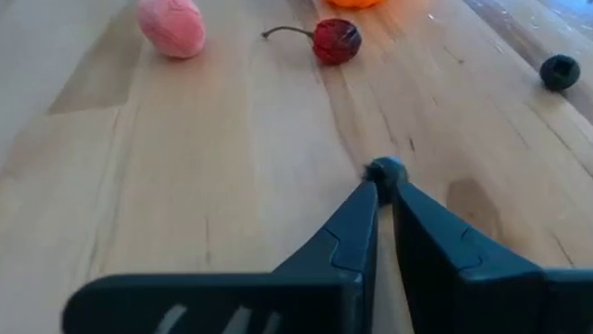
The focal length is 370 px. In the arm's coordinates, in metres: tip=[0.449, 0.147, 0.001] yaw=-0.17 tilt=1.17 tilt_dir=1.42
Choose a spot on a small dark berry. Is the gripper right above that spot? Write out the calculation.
Small dark berry: pixel (383, 169)
Going straight down, the gripper lands at: (386, 206)
Gap right in the image ≈ -0.001 m
Gap up in the image ≈ 0.010 m
Image right, in the arm's axes = (cos(yaw), sin(yaw)) = (cos(-0.17), sin(-0.17)) = (0.986, -0.169)
Image up, in the arm's axes = (-sin(yaw), cos(yaw)) = (0.169, 0.986)
Move = gap right × image right + gap up × image up = -0.001 × (0.986, -0.169) + 0.010 × (0.169, 0.986) = (0.001, 0.010) m
New position = tip + move = (0.449, 0.147) + (0.001, 0.010) = (0.450, 0.157) m
Distance to move = √(0.001² + 0.010²) = 0.010 m
Lined up (within 0.02 m)? 0.010 < 0.02, so yes
